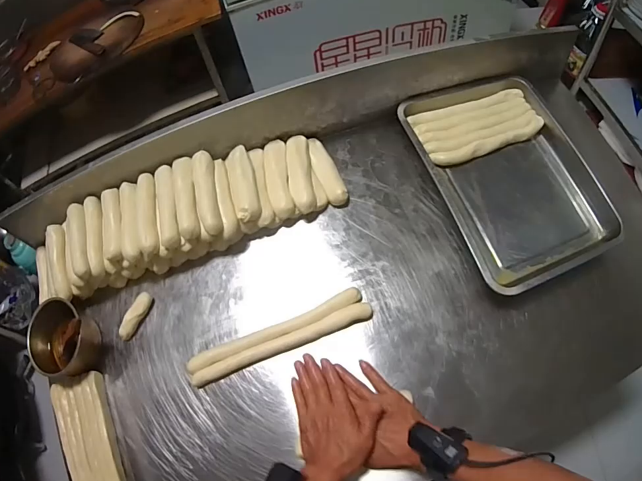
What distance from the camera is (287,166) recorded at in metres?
0.67

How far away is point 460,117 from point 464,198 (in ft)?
0.56

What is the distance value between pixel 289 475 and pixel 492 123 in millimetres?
670

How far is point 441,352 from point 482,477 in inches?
8.58

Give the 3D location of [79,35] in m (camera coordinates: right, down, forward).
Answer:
(-0.842, -0.707, 1.090)

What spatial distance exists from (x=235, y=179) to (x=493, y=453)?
542mm

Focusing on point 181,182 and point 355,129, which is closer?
point 181,182

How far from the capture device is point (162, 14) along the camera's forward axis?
43.06 inches

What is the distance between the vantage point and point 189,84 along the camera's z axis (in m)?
1.41

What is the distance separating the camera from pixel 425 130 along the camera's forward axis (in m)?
0.70

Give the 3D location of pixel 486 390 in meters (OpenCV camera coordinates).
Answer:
(0.237, 0.216, 0.523)

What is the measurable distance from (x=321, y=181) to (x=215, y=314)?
0.908 ft

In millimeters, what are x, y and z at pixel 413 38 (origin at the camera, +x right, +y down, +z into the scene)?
(330, -745, 1335)

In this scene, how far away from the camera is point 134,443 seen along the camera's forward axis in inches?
21.72

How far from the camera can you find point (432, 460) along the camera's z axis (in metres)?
0.41

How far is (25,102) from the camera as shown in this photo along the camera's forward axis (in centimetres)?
106.3

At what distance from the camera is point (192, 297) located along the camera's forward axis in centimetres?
63.9

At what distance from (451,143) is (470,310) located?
0.30 metres

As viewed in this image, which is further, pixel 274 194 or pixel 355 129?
pixel 355 129

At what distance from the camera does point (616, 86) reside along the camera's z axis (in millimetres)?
1461
